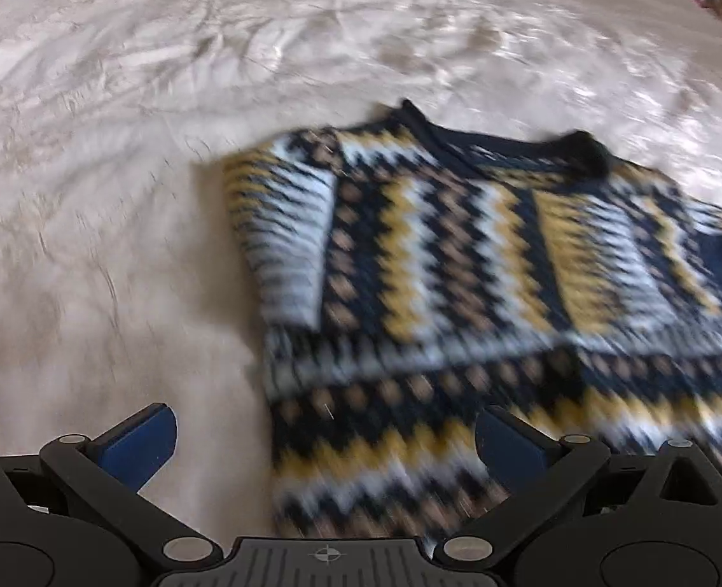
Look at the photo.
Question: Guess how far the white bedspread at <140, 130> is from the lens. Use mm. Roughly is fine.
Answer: 329 mm

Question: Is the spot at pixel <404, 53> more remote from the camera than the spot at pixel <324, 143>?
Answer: yes

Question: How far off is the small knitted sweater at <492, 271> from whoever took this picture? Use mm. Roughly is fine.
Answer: 280 mm

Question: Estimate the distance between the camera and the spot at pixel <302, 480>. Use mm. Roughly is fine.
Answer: 204 mm

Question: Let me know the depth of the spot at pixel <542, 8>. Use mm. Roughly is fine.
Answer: 624 mm

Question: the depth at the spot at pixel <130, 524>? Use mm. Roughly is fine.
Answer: 62 mm

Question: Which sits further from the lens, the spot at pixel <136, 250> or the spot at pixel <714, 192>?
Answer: the spot at pixel <714, 192>

